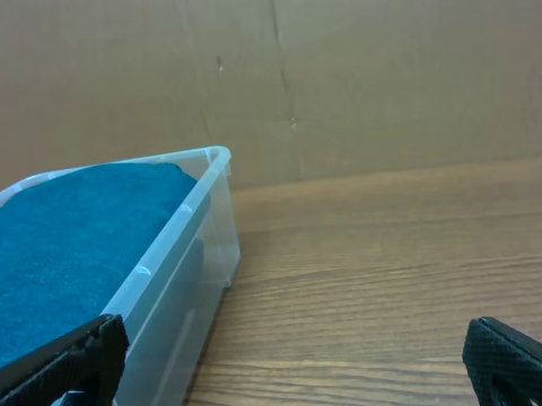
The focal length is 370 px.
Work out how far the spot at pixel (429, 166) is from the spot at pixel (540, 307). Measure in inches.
12.8 inches
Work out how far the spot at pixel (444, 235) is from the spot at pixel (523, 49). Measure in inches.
12.1 inches
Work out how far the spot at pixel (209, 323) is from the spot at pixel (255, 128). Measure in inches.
14.0 inches
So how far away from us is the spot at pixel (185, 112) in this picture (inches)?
24.8 inches
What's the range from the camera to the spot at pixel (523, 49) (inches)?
19.3 inches
